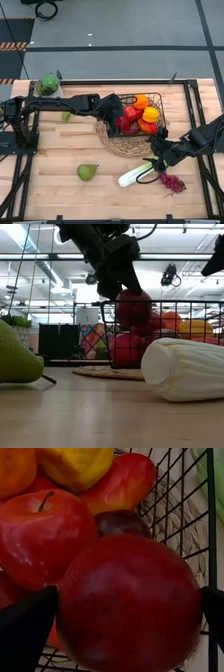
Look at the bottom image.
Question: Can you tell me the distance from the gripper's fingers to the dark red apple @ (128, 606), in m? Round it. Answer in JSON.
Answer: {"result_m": 0.02}

